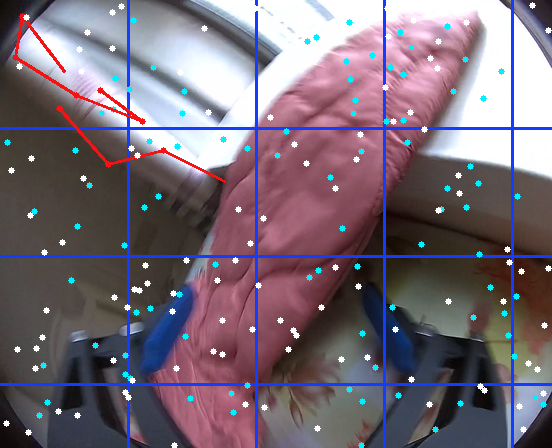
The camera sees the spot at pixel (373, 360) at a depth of 8.8 cm.
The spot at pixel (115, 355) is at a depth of 4.9 cm.
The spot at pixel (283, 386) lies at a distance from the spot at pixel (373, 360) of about 7.1 cm.
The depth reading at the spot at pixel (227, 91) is 52.5 cm.
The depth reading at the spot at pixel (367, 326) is 10.1 cm.
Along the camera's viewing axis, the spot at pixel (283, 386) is 12.0 cm out.
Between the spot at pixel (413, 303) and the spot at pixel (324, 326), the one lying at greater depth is the spot at pixel (324, 326).
